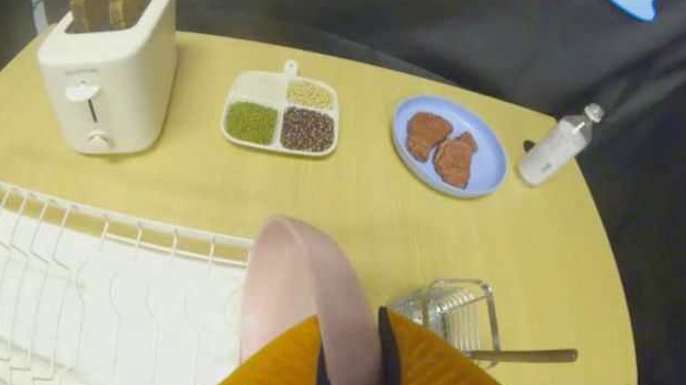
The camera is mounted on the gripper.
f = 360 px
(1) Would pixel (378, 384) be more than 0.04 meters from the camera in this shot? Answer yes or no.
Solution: yes
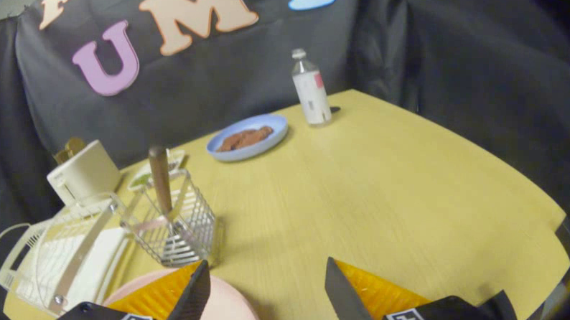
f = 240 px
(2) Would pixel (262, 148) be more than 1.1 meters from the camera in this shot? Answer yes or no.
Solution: no
